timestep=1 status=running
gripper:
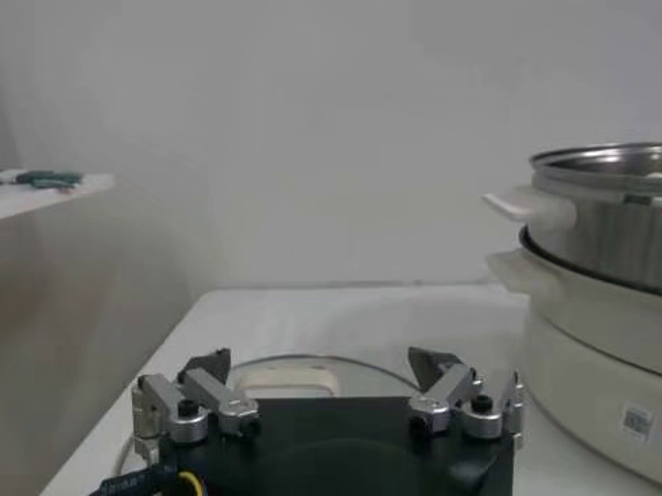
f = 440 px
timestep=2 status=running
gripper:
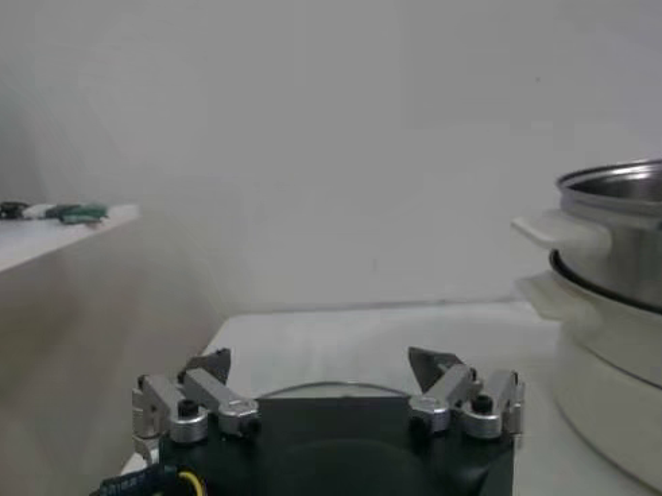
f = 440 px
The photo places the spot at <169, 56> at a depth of 64.3 centimeters.
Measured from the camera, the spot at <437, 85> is 63.5 centimeters away.
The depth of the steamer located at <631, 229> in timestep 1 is 29.4 centimeters.
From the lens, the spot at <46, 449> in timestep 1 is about 84.2 centimeters away.
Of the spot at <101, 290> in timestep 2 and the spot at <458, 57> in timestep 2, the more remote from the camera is the spot at <101, 290> in timestep 2.
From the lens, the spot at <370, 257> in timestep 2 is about 70.6 centimeters away.
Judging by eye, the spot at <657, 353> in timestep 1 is 29.8 centimeters from the camera.
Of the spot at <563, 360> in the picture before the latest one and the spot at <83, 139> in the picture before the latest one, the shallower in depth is the spot at <563, 360> in the picture before the latest one.
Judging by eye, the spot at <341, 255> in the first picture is 71.4 centimeters from the camera.
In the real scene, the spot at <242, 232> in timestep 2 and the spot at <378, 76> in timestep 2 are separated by 31.1 centimeters, point to point.
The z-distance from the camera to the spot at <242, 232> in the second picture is 70.7 centimeters.
